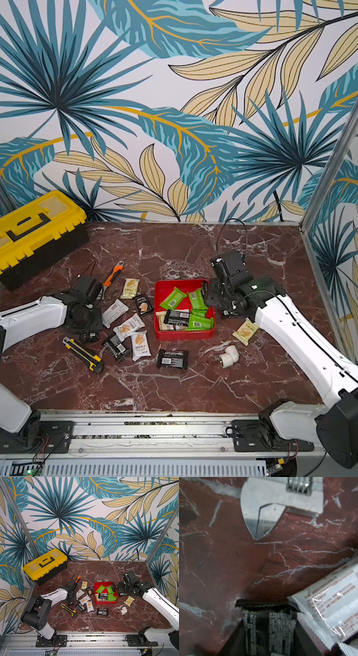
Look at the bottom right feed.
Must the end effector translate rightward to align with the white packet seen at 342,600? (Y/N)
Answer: Y
